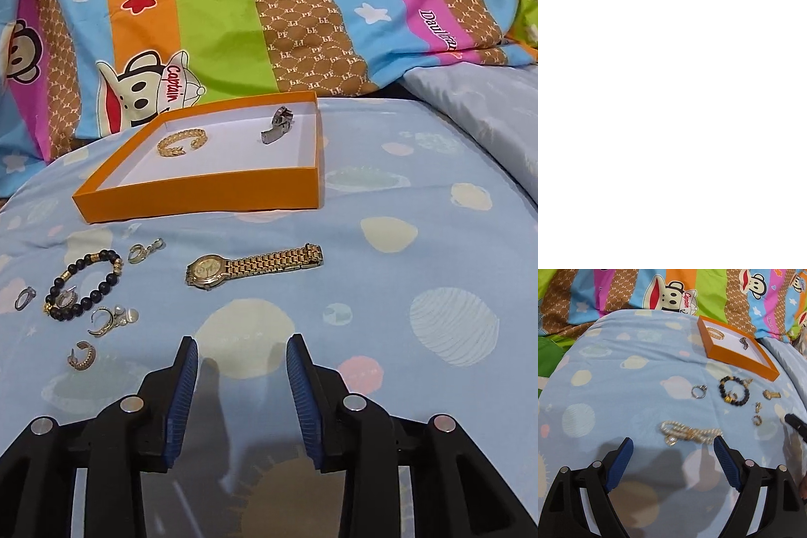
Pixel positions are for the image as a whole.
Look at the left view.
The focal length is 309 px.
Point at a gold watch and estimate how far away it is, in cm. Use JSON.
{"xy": [252, 264], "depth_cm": 17.7}
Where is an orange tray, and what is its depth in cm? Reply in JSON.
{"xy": [200, 192], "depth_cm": 21.1}
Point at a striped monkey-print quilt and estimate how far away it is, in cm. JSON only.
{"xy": [215, 21], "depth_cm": 40.9}
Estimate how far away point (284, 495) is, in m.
0.093
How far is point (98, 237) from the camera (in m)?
0.234
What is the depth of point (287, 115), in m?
0.319
